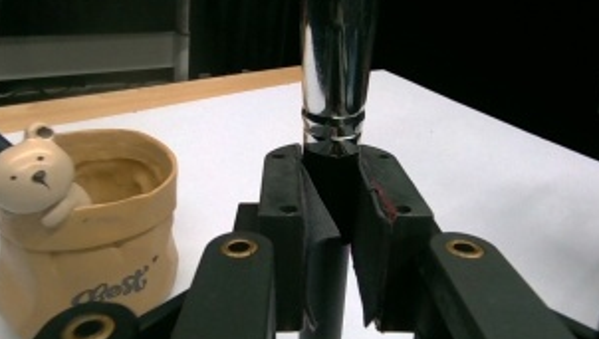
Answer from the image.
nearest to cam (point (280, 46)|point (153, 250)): point (153, 250)
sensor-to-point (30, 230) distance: 15.8 cm
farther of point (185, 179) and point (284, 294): point (185, 179)
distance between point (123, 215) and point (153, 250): 3.0 cm
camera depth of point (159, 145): 21.1 cm
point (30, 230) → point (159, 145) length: 7.1 cm
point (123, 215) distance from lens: 17.3 cm
